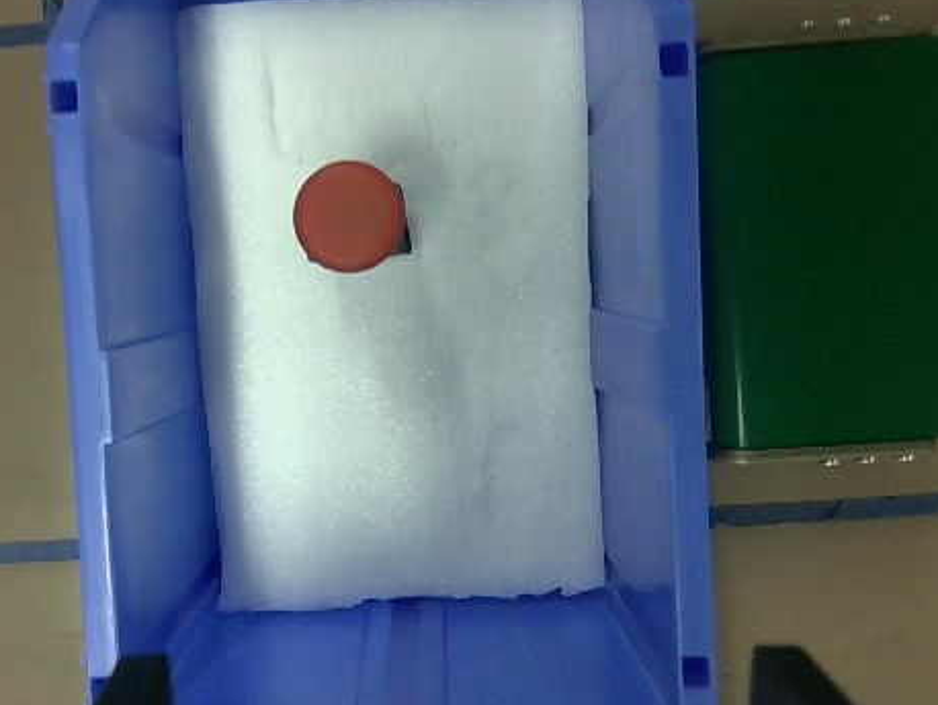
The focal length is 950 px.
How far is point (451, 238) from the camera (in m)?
0.40
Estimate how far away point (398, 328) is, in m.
0.41
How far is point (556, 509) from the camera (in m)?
0.41
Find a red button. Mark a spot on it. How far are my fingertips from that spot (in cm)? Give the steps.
Where the fingertips would meet: at (454, 676), depth ~ 16.0 cm
Red button: at (349, 214), depth ~ 32.6 cm
Ahead = object depth - fingertip depth = 32.6 - 16.0 = 16.6 cm
Right of the fingertips ~ -2.3 cm
Down from the fingertips ~ -9.9 cm
Straight-line distance = sqrt(ahead**2 + right**2 + down**2) = sqrt(16.6**2 + (-2.3)**2 + (-9.9)**2) = 19.5 cm
